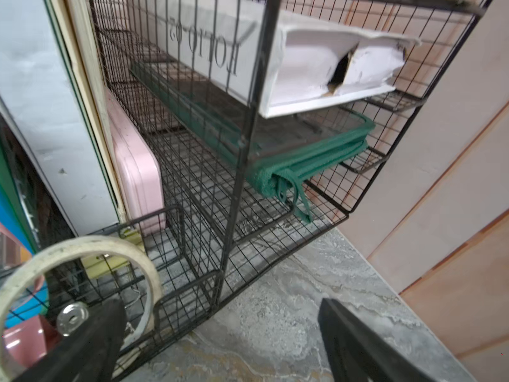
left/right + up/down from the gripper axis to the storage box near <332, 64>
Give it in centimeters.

7.3 centimetres right, then 9.3 centimetres up

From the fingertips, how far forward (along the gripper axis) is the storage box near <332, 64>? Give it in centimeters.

10.4 centimetres

